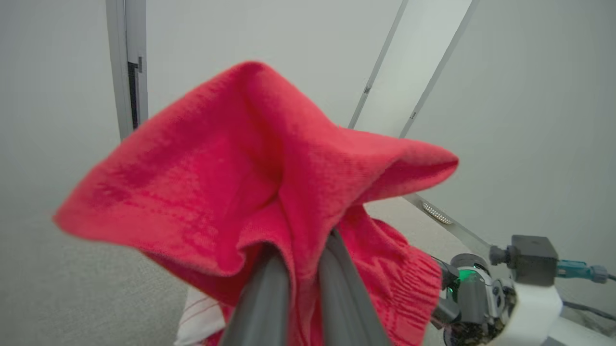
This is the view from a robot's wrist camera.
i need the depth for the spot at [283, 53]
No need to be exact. about 770 millimeters
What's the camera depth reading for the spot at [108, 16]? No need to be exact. about 440 millimeters
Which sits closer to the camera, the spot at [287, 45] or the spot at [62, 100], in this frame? the spot at [62, 100]
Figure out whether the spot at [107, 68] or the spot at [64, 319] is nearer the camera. the spot at [64, 319]
